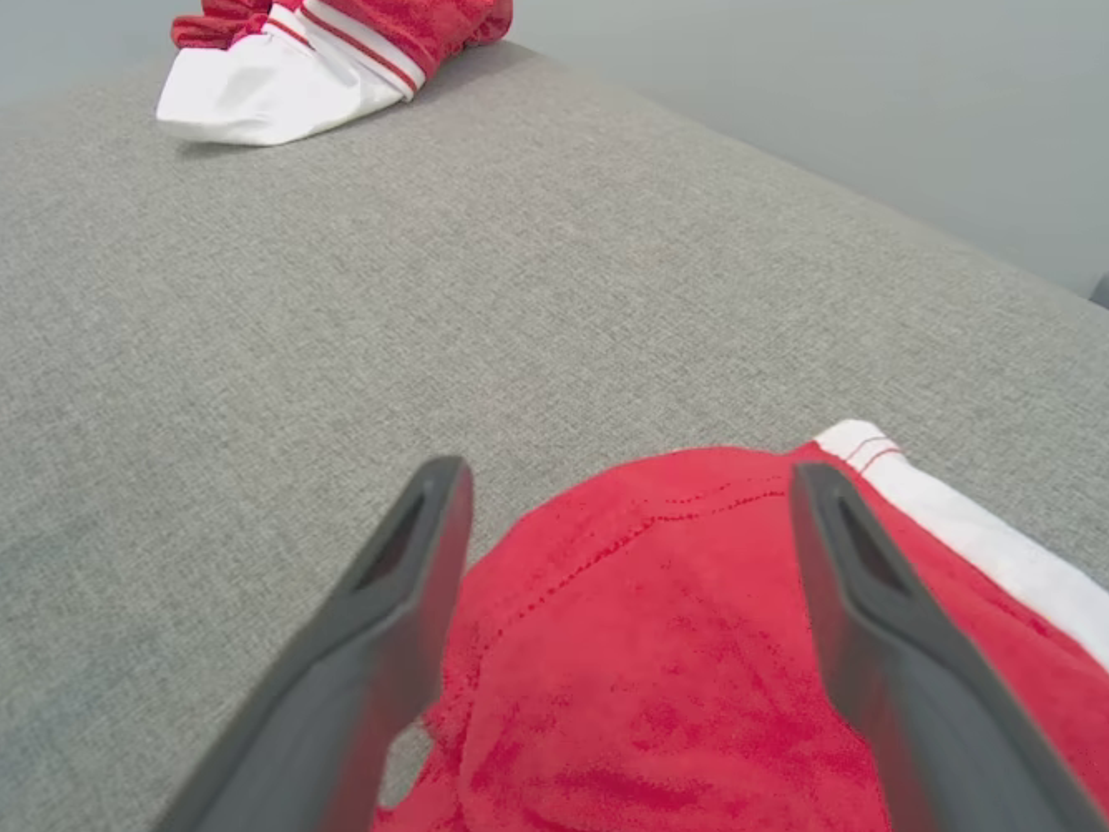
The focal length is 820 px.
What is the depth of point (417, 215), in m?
0.33
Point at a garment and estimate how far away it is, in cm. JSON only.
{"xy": [329, 24], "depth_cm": 37.9}
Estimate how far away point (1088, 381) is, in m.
0.28
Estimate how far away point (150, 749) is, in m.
0.18
